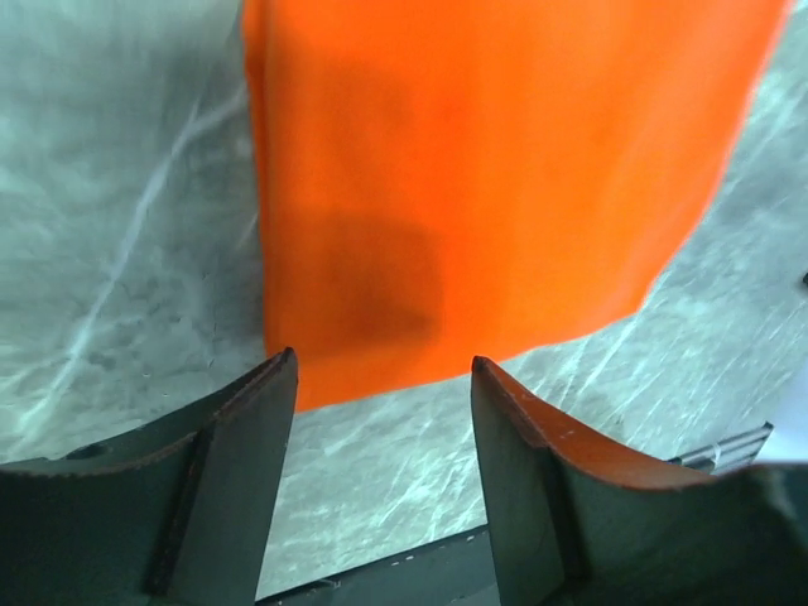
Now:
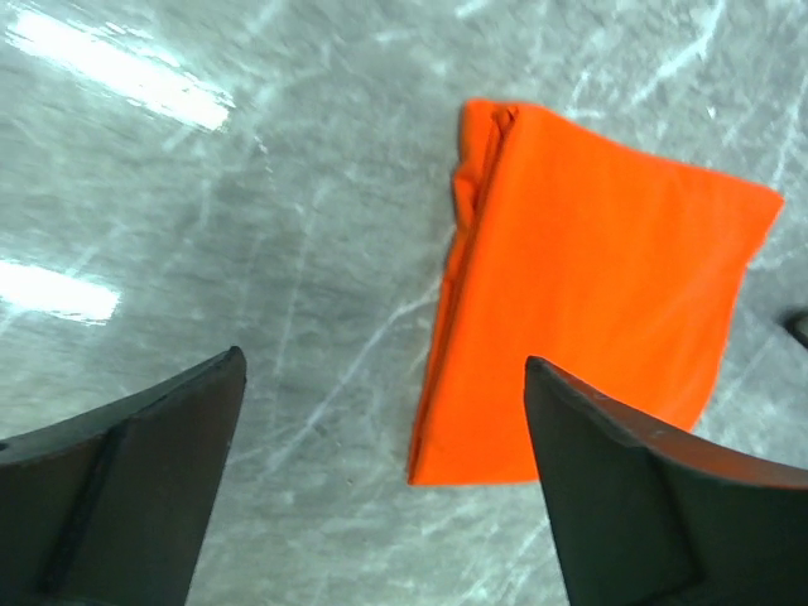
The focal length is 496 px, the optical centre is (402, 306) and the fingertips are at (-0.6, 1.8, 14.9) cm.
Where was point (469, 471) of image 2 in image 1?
[371, 380]
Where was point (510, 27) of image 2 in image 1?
out of view
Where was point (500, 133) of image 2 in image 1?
out of view
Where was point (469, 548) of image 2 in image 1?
[396, 452]
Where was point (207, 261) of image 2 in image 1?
out of view
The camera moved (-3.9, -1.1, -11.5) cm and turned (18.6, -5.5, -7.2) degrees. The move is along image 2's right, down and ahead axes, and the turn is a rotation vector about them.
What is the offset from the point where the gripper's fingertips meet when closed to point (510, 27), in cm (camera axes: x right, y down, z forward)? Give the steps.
Same point in image 1: out of view, so can't triangulate
Depth ≈ 25.0 cm
Right of the camera = (x - centre x) · depth / focal length = (510 - 402) · 25.0 / 496 = 5.4 cm
Down from the camera = (y - centre y) · depth / focal length = (27 - 306) · 25.0 / 496 = -14.1 cm
Offset = (right, down, depth) - fingertips = (5.4, -14.1, 25.0) - (-0.6, 1.8, 14.9) = (6.0, -15.9, 10.1) cm
Between the fingers? no
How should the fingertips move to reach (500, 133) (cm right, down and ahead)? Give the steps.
Same point in image 1: out of view, so can't triangulate
Depth ≈ 24.3 cm
Right of the camera = (x - centre x) · depth / focal length = (500 - 402) · 24.3 / 496 = 4.8 cm
Down from the camera = (y - centre y) · depth / focal length = (133 - 306) · 24.3 / 496 = -8.5 cm
Offset = (right, down, depth) - fingertips = (4.8, -8.5, 24.3) - (-0.6, 1.8, 14.9) = (5.4, -10.3, 9.4) cm
Between the fingers? no
